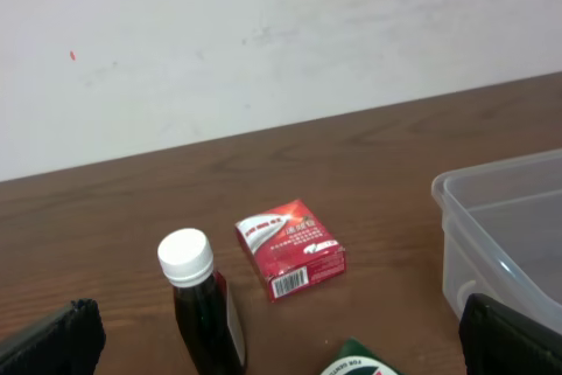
> Would the container at (542, 210) be left of centre in a horizontally flipped copy of this image?
yes
> Would a sticker reading 'bigger of the pair' be misplaced if it went on the white cap at (184, 251) rather than the red box at (296, 252)?
yes
> For someone behind the camera facing the same way, is the white cap at (184, 251) on their right-hand side?
no
